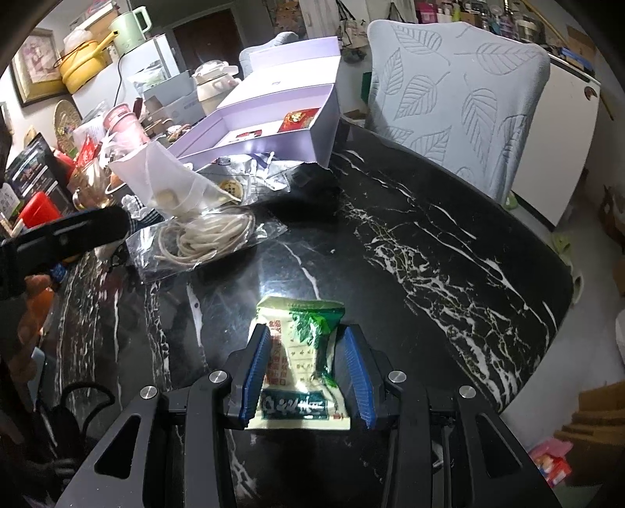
Question: How far away does the cream-and-green snack packet at pixel column 302, row 351 sit from the point where this was shot?
Answer: 10.9 cm

Question: Has the black marble table at pixel column 449, row 242 got more than 40 cm of space between it and the camera? (Y/N)
Answer: N

Question: Of the leaf-patterned cover at pixel column 468, row 90 and the box at pixel column 273, row 144, which one is farther from the camera?
Answer: the leaf-patterned cover

Question: how far is the leaf-patterned cover at pixel column 468, row 90 from pixel column 169, row 139 in real life
Answer: 62.9 cm

Question: In this picture, how far from the camera is pixel column 169, row 139?
Answer: 41.7 cm

Question: Where along the depth axis is pixel column 395, row 287, counting from the camera?
Answer: 14.2 cm

Question: With pixel column 291, row 293 as zero, what's the depth of pixel column 433, row 129?
Answer: 23.0 cm

